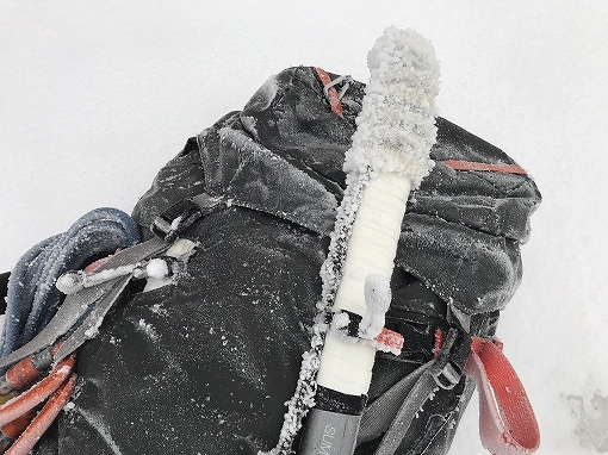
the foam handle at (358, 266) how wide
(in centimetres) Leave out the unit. 3.0
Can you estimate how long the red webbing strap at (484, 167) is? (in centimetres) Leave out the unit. 6.5
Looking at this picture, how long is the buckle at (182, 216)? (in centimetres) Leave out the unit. 5.5
